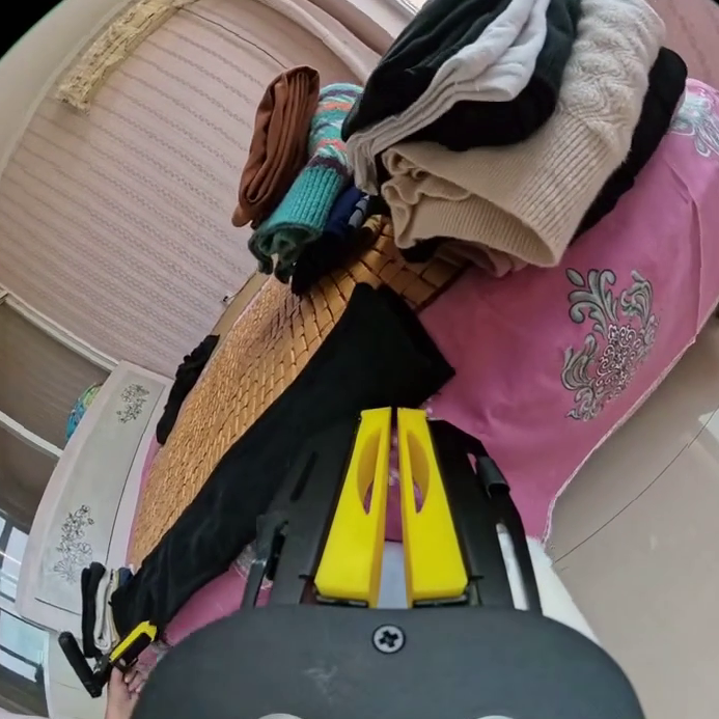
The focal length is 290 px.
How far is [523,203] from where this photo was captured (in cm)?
11.3

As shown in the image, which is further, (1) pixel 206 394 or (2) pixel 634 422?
(1) pixel 206 394

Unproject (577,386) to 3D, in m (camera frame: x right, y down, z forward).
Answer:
(0.163, 0.014, 0.179)

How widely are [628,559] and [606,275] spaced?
529 mm

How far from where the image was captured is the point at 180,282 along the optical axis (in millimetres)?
1794

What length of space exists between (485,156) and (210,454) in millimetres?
552

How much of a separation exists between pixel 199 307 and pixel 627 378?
2.235 m

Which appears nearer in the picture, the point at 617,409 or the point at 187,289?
the point at 617,409

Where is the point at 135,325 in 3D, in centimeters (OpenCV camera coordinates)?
(-163.4, -31.1, 180.1)

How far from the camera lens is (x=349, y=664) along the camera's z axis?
31mm

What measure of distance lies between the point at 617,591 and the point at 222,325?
6.167ft

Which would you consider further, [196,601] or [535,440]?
[196,601]

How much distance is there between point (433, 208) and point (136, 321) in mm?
2329

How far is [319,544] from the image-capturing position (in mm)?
60

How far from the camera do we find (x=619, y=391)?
0.203 metres

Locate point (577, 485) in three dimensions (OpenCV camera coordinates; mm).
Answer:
(427, 232, 429)

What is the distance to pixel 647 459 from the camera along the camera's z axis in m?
0.350

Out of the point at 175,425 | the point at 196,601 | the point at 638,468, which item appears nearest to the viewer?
the point at 196,601

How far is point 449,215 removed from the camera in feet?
0.535

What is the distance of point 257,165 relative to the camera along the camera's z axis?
1.135 ft

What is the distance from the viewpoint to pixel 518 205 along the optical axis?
115mm

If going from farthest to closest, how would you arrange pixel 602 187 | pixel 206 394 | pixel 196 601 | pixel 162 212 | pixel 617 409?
pixel 162 212, pixel 206 394, pixel 196 601, pixel 617 409, pixel 602 187

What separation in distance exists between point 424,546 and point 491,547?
0.053 feet
